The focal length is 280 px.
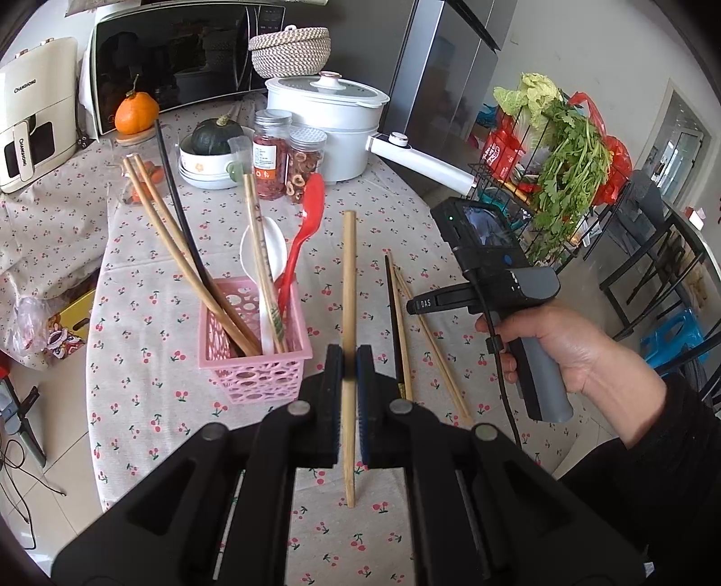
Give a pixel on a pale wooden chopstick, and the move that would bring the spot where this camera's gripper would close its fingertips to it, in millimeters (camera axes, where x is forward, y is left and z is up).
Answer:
(348, 271), offset (9, 0, 41)

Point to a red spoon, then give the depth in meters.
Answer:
[307, 226], 0.190 meters

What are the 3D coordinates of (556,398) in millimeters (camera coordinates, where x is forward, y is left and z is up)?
(160, -166, -91)

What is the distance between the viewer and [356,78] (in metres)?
0.609

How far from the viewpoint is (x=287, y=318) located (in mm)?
220

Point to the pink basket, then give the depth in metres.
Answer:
(253, 361), 0.166 metres

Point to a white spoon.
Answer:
(278, 246)

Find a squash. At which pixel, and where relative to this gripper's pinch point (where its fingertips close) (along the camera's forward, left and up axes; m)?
(216,137), offset (0.253, 0.223, 0.282)

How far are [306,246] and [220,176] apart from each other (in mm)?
197

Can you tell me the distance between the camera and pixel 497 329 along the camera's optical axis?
0.203m

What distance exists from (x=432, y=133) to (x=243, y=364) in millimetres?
896

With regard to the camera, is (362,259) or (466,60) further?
(466,60)

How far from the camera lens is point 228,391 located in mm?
201

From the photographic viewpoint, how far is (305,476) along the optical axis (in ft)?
0.651

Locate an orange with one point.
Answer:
(135, 113)

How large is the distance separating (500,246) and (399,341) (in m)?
0.157

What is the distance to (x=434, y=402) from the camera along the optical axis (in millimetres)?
267

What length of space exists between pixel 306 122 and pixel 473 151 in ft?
7.067

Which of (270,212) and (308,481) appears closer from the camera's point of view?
(308,481)

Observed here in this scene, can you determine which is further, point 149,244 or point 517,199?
point 517,199

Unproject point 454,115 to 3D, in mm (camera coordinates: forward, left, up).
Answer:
(855, -404, 637)

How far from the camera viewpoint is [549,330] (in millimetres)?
167

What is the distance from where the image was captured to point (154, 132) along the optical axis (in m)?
0.325
